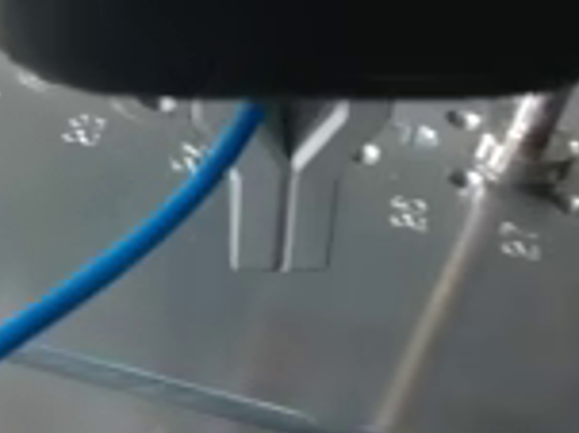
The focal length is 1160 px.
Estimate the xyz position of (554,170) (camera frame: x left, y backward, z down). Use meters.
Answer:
(-0.051, -0.230, -0.009)

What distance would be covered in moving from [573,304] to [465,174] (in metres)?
0.035

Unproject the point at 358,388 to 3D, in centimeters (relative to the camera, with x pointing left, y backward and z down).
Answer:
(-1.0, -17.3, 2.5)

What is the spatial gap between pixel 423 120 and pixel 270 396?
0.085 meters

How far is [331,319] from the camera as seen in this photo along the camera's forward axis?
183 mm

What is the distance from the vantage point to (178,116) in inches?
8.44

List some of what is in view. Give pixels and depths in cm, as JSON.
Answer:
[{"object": "thin plain post", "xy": [527, 128], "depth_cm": 22.2}]

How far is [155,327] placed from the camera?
17.2cm

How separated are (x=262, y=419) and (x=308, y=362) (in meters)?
0.014

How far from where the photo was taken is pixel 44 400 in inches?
6.17

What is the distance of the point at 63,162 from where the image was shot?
196mm

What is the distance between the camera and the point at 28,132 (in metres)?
0.201

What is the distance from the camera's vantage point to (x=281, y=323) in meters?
0.179

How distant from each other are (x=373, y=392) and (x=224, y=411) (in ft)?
0.078

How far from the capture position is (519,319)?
0.636 feet
